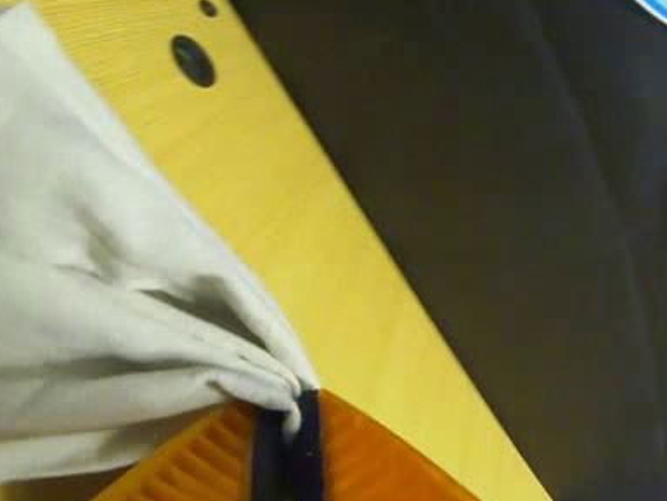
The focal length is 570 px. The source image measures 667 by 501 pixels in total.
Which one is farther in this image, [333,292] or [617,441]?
[617,441]

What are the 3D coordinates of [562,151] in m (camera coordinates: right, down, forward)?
(0.199, -0.089, 0.444)

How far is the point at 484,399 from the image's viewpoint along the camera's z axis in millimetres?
753

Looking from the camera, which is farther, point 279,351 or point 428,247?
point 428,247

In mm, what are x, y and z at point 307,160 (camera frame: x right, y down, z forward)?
(-28, -109, 584)

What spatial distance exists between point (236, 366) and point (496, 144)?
0.41 meters

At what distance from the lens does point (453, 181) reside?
53.9 cm

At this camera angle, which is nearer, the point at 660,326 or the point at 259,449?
the point at 259,449

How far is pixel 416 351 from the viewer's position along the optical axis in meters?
0.63

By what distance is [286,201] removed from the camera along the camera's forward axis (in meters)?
0.51

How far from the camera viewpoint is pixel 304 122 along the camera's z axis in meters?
0.61

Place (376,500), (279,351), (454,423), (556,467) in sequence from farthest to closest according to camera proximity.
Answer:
(556,467)
(454,423)
(279,351)
(376,500)

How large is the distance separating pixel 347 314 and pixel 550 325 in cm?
24.1

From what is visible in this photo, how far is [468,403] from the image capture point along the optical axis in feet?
2.31

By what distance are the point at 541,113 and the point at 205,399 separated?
1.314ft

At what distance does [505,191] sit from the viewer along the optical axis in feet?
1.67

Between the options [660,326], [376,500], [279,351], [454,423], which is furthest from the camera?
[454,423]

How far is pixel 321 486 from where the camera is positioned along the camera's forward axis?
9.8 centimetres

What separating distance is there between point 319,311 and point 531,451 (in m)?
0.53

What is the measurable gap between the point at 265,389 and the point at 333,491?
0.04m

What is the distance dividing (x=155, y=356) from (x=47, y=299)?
0.03 meters

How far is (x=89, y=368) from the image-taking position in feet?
0.46

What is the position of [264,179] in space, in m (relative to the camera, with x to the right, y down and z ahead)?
(-0.062, -0.072, 0.491)
